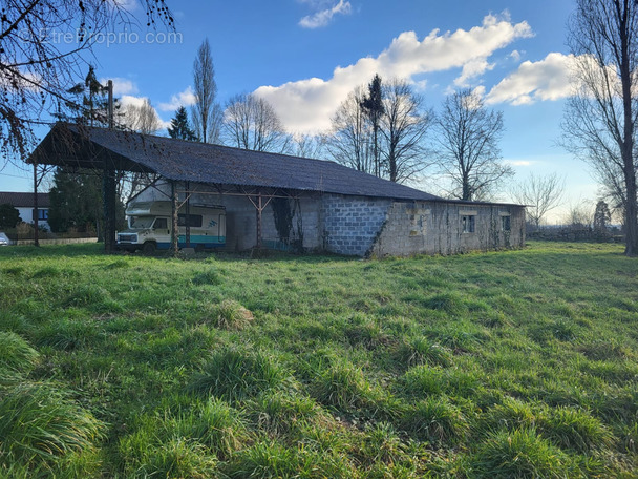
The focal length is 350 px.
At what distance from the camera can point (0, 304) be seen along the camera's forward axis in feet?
17.0

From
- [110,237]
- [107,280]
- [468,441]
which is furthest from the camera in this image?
[110,237]

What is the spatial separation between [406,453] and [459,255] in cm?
1759

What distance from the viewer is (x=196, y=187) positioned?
19.2m

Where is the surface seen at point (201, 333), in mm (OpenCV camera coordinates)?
(-1409, 1131, 4238)

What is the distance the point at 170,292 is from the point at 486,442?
557cm

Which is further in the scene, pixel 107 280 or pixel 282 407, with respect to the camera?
pixel 107 280

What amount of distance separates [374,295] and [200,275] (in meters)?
3.86

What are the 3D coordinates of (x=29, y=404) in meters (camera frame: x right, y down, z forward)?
(-1.89, 1.08, 2.30)

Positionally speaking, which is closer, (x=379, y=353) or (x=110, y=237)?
(x=379, y=353)

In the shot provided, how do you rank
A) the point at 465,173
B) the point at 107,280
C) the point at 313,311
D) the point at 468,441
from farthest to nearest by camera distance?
the point at 465,173, the point at 107,280, the point at 313,311, the point at 468,441

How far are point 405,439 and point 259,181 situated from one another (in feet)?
49.5

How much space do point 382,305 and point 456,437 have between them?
370 cm

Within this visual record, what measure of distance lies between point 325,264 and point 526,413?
10.8 m

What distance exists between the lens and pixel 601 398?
3.11 m

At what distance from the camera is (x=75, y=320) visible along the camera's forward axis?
4.66 metres

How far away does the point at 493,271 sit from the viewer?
1152 centimetres

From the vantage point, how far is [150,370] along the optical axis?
3461mm

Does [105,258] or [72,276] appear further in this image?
[105,258]

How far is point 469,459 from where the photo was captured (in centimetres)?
240

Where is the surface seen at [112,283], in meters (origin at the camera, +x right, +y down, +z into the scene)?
(-4.14, 0.87, 7.06)

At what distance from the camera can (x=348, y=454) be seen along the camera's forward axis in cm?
241

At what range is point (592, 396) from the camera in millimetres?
3197
